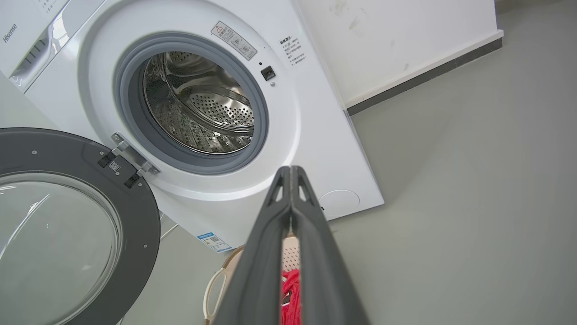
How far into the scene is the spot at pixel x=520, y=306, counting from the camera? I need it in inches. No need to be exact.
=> 14
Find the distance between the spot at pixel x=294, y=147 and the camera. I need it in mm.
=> 521
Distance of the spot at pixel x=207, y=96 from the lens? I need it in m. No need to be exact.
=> 0.86
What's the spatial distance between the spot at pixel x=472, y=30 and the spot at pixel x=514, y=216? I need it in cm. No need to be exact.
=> 78
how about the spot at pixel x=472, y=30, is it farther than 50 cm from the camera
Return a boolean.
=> True
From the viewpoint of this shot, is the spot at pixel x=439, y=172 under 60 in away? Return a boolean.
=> True
